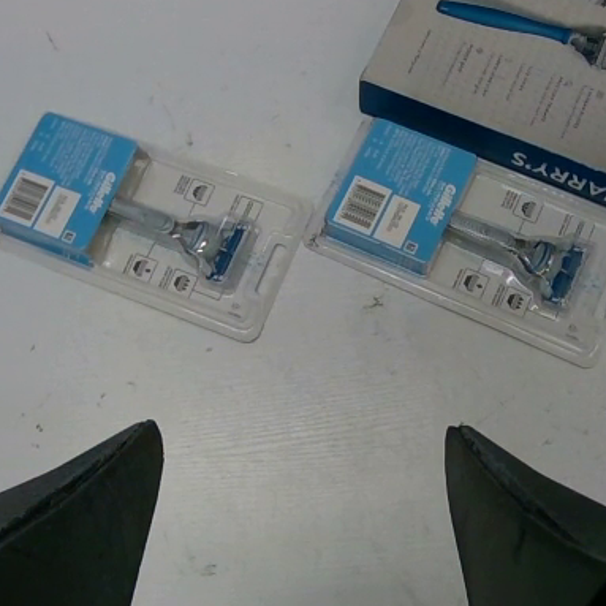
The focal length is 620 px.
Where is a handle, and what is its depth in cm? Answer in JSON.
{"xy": [478, 15], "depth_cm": 39.1}
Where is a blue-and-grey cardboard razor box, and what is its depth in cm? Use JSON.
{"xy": [562, 90], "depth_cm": 37.7}
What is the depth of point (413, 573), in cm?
34.9
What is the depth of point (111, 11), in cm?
43.9
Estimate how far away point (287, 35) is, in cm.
43.0
